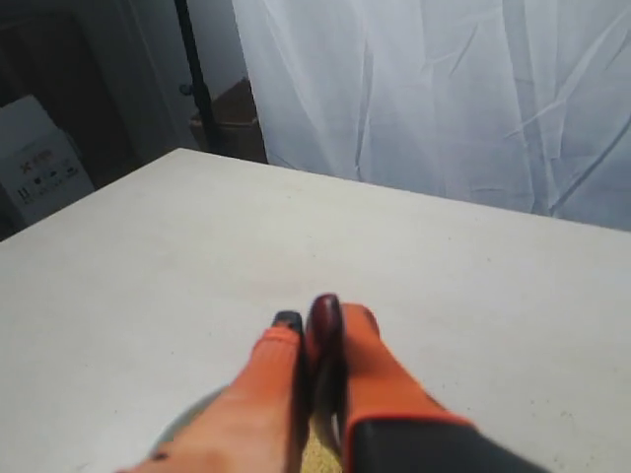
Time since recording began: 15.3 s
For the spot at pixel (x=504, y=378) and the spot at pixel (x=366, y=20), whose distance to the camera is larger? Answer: Farther: the spot at pixel (x=366, y=20)
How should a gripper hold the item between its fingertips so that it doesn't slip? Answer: Firmly but gently, keeping it steady.
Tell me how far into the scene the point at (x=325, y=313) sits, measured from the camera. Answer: Approximately 100 mm.
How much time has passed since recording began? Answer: 15.3 seconds
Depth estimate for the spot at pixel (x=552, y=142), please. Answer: Depth: 562 mm.
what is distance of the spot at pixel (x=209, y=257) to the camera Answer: 509 mm.
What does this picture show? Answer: Blurry orange and black gripper fingers hold a dark, shiny item above a round thing with a yellowish inside on a pale table, with whitish sheeting and boxes behind.
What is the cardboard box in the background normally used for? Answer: It is normally used for packing, storing or shipping things.
